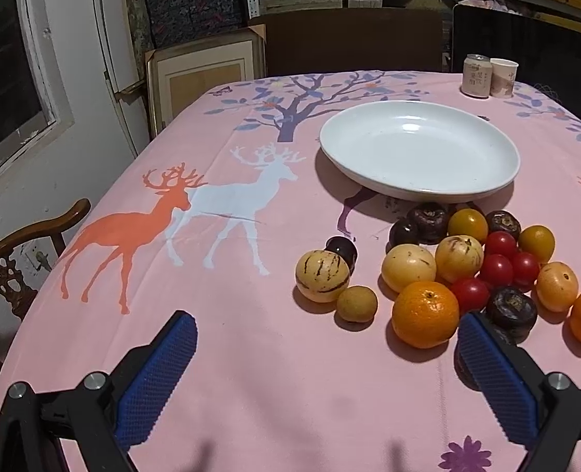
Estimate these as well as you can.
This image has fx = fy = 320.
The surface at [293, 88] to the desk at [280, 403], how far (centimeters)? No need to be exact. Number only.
65
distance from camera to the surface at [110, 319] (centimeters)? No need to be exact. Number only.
24
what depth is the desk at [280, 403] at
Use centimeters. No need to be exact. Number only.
19
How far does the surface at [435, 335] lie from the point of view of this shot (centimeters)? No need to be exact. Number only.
18
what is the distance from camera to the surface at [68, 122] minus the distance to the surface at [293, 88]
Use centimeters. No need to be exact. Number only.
40
